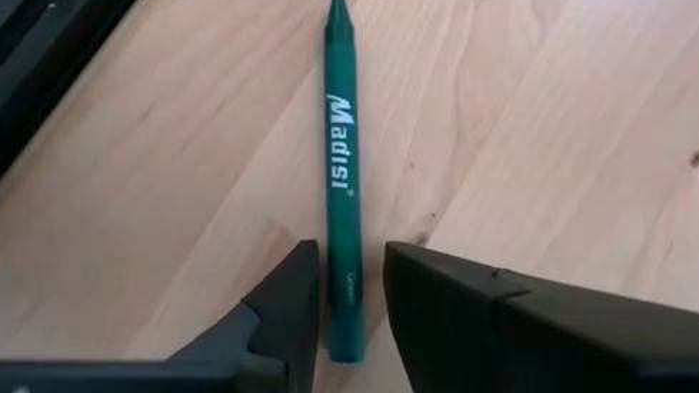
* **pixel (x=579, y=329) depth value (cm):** 5.0
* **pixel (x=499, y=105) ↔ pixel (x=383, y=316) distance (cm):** 6.0
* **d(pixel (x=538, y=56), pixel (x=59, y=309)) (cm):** 13.1
